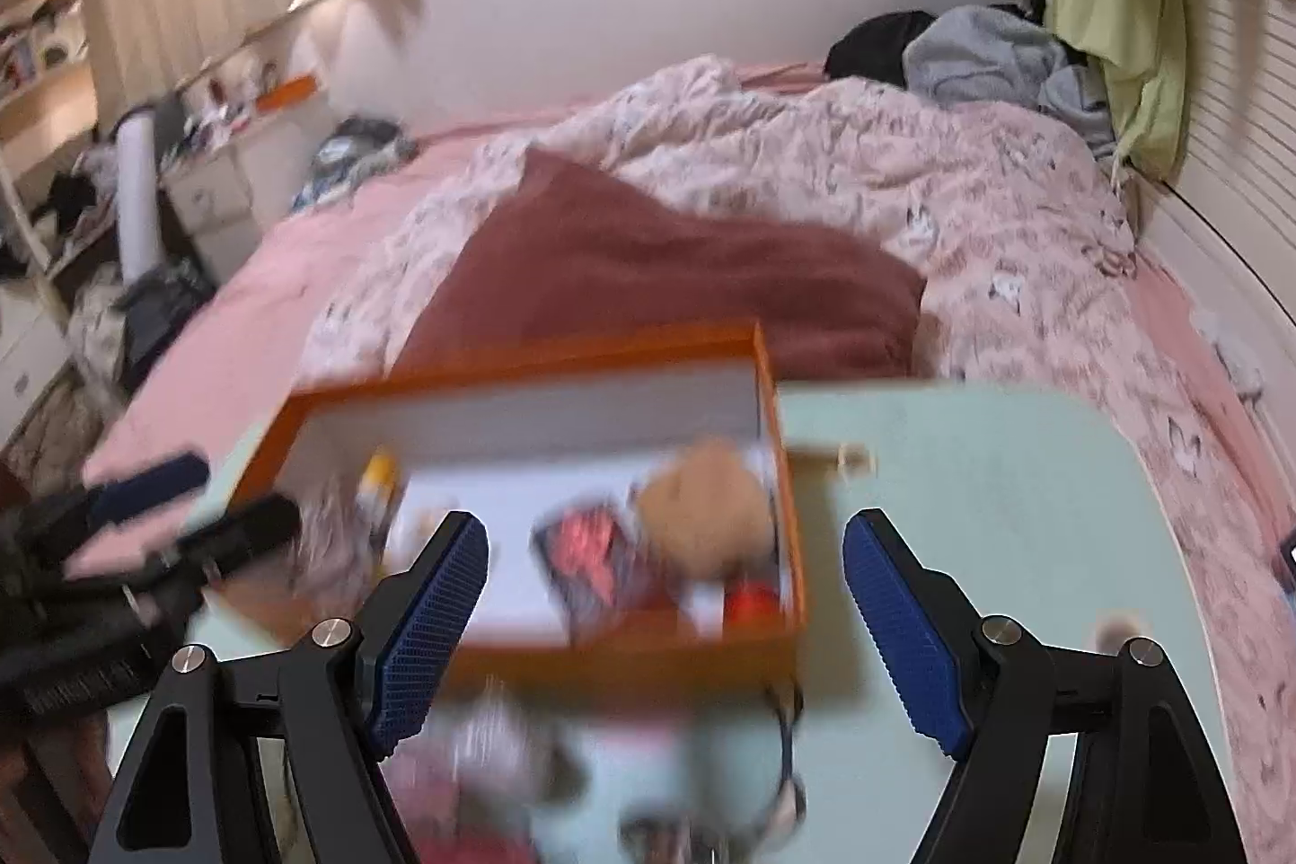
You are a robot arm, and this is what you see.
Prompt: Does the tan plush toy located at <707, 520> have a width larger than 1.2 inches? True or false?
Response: True

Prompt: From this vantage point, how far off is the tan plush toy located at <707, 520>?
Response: Approximately 20.1 centimeters

